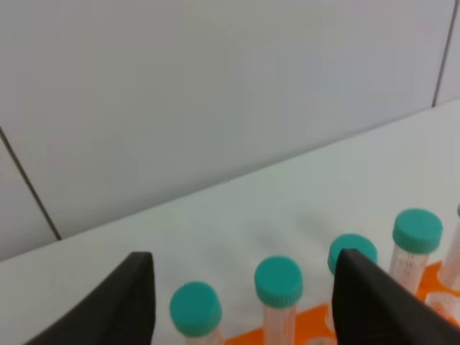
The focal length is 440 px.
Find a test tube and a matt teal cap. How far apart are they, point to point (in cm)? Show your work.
Test tube: at (195, 309), depth ≈ 17.2 cm
Matt teal cap: at (278, 274), depth ≈ 17.6 cm
Gap across the image ≈ 3.5 cm
Depth gap = 17.6 - 17.2 = 0.4 cm
Straight-line distance = sqrt(gap across the image^2 + depth gap^2) = sqrt(3.5^2 + 0.4^2) = 3.5 cm
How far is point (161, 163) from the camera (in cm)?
40.6
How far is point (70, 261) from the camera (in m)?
0.37
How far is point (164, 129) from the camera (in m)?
0.39
